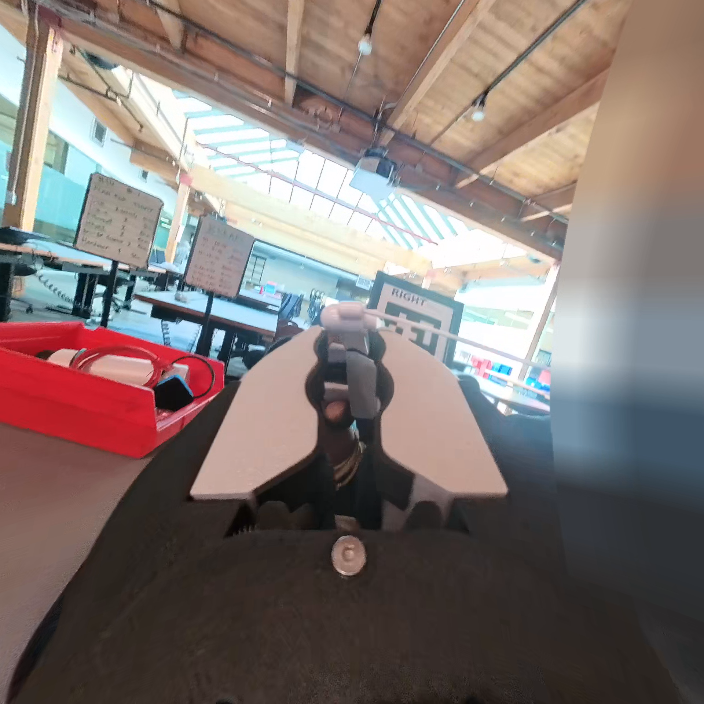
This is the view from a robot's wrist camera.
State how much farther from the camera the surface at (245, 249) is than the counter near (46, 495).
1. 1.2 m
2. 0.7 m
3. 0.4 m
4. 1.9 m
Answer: 1.
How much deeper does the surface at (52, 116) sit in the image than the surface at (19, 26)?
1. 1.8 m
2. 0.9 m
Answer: 2.
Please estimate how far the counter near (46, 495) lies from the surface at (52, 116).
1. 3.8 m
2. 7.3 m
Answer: 2.
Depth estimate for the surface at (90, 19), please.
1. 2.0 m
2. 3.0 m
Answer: 2.
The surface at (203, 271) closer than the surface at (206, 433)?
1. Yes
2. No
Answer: 2.
